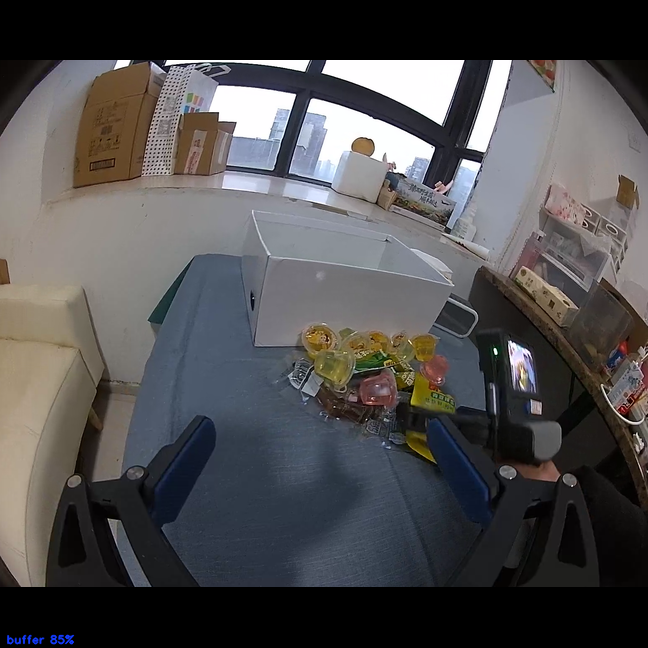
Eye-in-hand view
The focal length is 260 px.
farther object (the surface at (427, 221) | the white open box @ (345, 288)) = the surface at (427, 221)
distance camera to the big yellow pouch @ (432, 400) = 28.2 cm
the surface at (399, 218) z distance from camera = 81.8 cm
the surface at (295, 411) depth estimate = 25.1 cm
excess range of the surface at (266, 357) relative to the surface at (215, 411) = 8.0 cm
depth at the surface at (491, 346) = 18.7 cm
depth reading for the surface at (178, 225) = 49.1 cm
